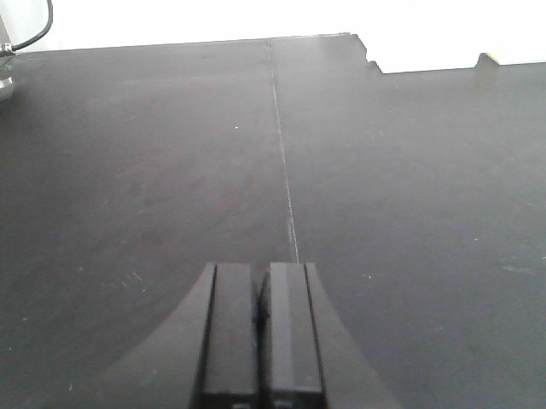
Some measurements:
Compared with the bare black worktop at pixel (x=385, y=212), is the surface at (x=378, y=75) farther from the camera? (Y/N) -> Y
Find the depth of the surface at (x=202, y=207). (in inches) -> The camera is 15 inches from the surface at (x=202, y=207).
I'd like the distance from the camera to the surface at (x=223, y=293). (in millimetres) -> It's 98 millimetres away.
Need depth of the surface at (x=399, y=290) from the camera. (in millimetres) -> It's roughly 286 millimetres from the lens.
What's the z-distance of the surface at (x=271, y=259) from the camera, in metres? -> Estimated at 0.31 metres.
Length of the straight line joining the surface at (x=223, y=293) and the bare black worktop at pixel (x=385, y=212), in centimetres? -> The distance is about 28 centimetres.
